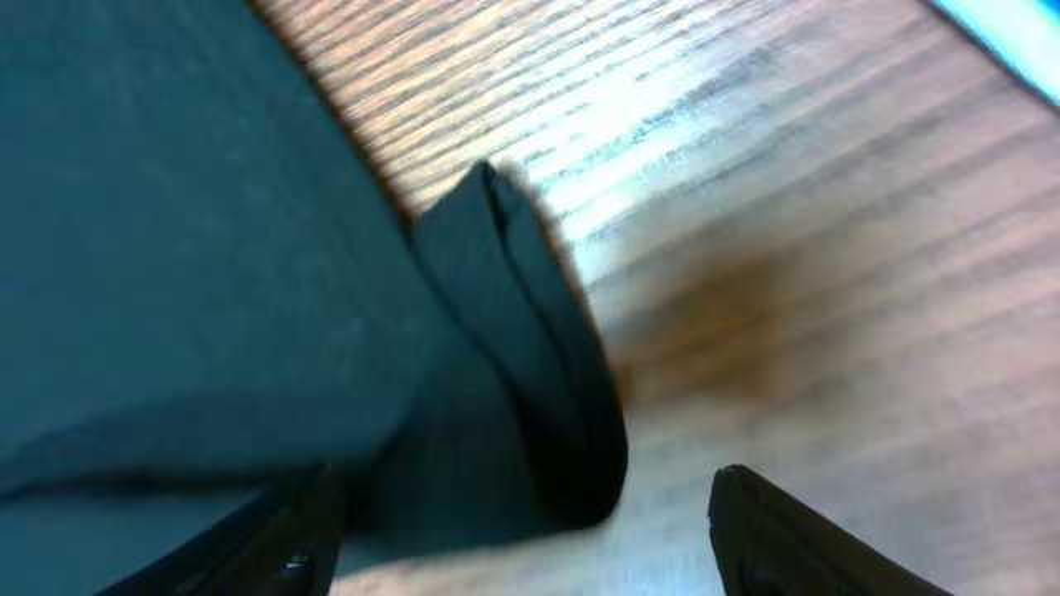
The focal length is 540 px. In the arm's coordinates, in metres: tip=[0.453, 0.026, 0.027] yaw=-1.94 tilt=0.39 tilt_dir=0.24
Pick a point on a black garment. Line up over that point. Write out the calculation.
Black garment: pixel (255, 333)
Spot straight below the gripper: (556, 431)
Offset right in the picture ≈ -0.081 m
Offset up in the picture ≈ 0.020 m
Picture right, in the arm's axes = (cos(yaw), sin(yaw)) = (cos(-1.94), sin(-1.94)) = (-0.361, -0.933)
Picture up, in the arm's axes = (-sin(yaw), cos(yaw)) = (0.933, -0.361)
Move = offset right × picture right + offset up × picture up = -0.081 × (-0.361, -0.933) + 0.020 × (0.933, -0.361) = (0.048, 0.068) m
New position = tip + move = (0.453, 0.026) + (0.048, 0.068) = (0.501, 0.094) m
Distance to move = √(0.048² + 0.068²) = 0.083 m
Lined up already (within 0.02 m)? 0.083 ≥ 0.02, so no
